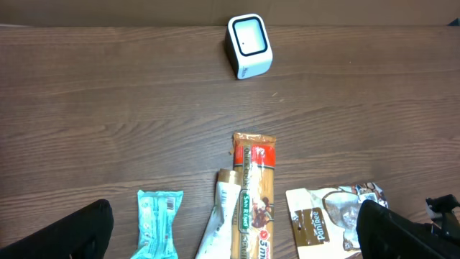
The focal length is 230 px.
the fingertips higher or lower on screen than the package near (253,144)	lower
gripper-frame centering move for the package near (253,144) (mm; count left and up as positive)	(-48, -178)
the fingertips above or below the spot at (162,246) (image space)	above
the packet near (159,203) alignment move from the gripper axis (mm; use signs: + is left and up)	(133, -242)
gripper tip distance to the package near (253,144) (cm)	41.3
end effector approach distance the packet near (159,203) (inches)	10.2
